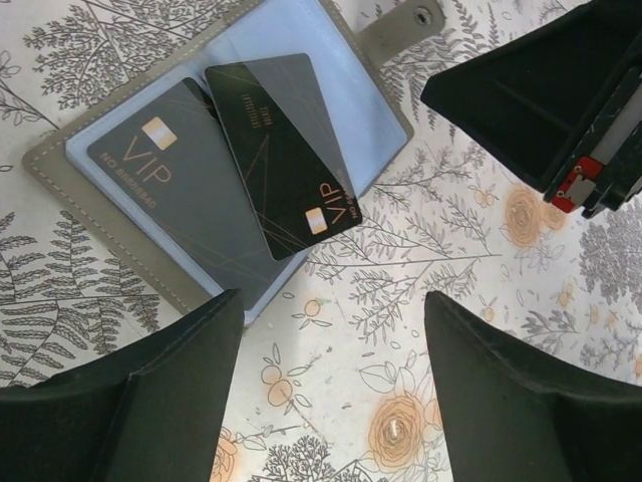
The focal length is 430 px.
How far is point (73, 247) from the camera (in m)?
0.16
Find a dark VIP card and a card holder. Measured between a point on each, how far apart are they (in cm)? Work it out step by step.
Dark VIP card: pixel (266, 92), depth ≈ 18.9 cm
Card holder: pixel (411, 22), depth ≈ 21.3 cm
Difference in the image plane ≈ 8.1 cm
Depth difference = 21.3 - 18.9 = 2.4 cm
Distance = sqrt(difference in the image plane^2 + depth difference^2) = sqrt(8.1^2 + 2.4^2) = 8.4 cm
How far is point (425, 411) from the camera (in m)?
0.25
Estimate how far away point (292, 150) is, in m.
0.20
